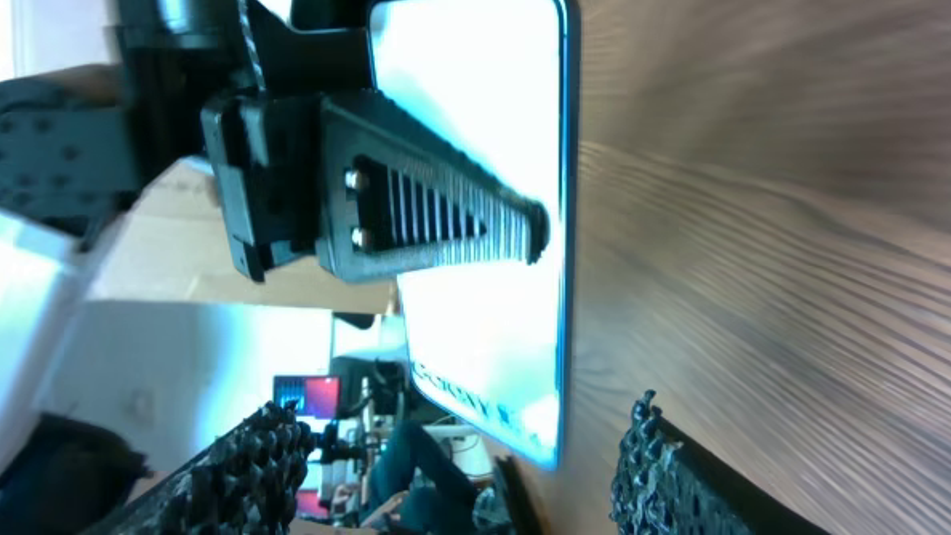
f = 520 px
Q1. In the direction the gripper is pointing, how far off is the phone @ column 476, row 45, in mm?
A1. 82

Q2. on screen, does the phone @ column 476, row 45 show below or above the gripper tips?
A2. above

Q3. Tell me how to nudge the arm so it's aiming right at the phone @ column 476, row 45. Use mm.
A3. right by 2 and up by 62

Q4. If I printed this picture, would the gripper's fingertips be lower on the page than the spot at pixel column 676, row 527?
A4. no

